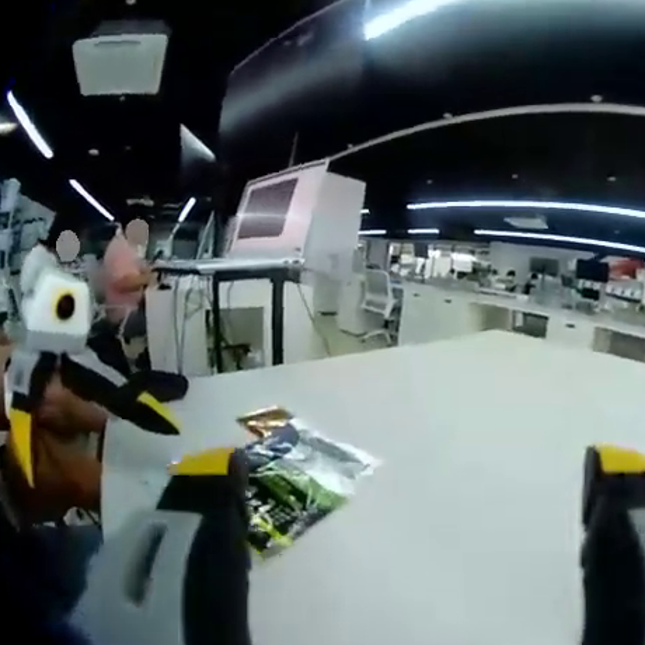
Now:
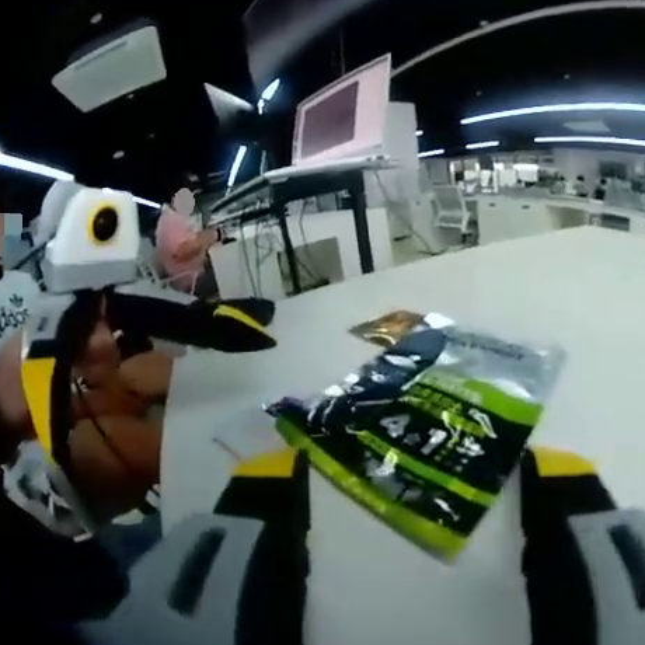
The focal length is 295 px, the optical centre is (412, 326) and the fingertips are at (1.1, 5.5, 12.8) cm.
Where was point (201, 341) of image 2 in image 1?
[126, 416]
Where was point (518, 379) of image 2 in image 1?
[339, 477]
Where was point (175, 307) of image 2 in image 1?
[110, 386]
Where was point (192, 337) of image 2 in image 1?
[121, 412]
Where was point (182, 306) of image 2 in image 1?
[115, 386]
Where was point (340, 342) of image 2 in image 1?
[228, 428]
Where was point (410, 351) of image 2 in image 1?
[271, 444]
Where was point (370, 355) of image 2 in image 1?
[244, 442]
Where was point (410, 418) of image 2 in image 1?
[257, 489]
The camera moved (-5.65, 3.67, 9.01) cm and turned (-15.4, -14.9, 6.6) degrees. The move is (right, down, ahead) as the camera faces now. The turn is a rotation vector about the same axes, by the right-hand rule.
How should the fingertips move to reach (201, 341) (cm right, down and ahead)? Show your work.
Match in image 1: (126, 416)
Lens distortion: too large to triangulate
Estimated depth ~ 16.1 cm
Right of the camera ~ -14.2 cm
Down from the camera ~ 1.0 cm
From the fingertips = (right, down, depth) - fingertips = (-14.2, 1.0, 16.1) - (1.1, 5.5, 12.8) = (-15.3, -4.5, 3.3) cm
Is that point where the fingertips would close? no
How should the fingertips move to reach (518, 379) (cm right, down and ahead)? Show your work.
Match in image 1: (339, 477)
Lens distortion: too large to triangulate
Estimated depth ~ 17.9 cm
Right of the camera ~ 6.8 cm
Down from the camera ~ 3.4 cm
From the fingertips = (right, down, depth) - fingertips = (6.8, 3.4, 17.9) - (1.1, 5.5, 12.8) = (5.7, -2.1, 5.1) cm
Is that point where the fingertips would close? no
